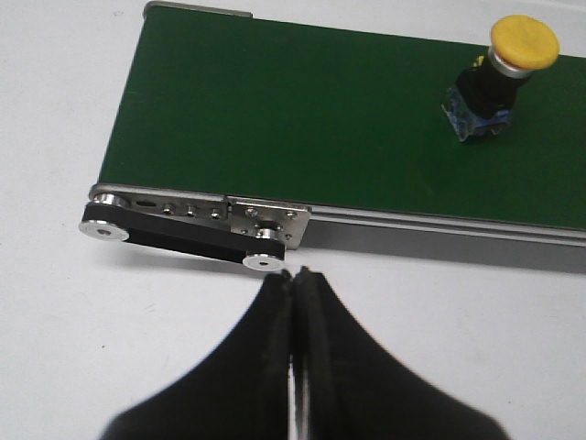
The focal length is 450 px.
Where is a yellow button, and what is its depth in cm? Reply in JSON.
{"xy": [524, 40], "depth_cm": 24.8}
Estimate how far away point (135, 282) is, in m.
0.310
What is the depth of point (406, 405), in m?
0.062
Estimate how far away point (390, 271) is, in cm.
33.4
